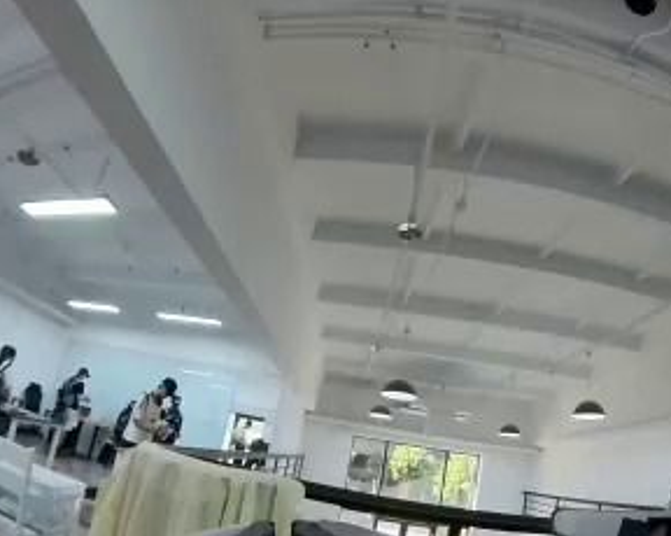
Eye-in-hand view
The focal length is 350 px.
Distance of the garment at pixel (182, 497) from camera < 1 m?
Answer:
yes
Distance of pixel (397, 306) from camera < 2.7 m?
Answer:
no
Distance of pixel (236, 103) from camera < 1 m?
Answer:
no
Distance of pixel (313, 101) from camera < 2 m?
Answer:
no
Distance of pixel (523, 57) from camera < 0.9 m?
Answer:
no
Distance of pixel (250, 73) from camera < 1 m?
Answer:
no
